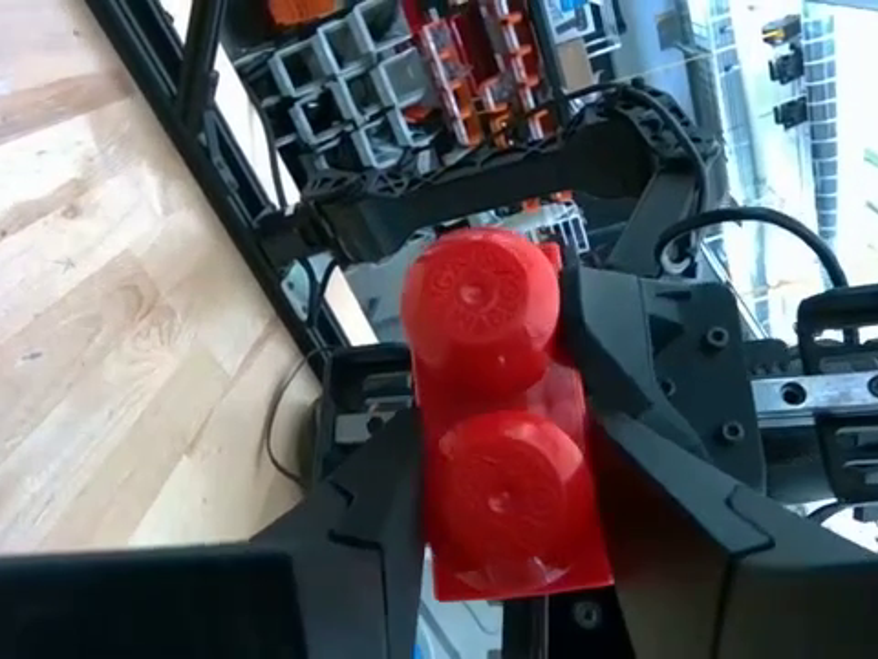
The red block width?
approx. 2.7 centimetres

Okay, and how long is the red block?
approx. 5.6 centimetres

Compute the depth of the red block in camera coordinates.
approx. 8.4 centimetres

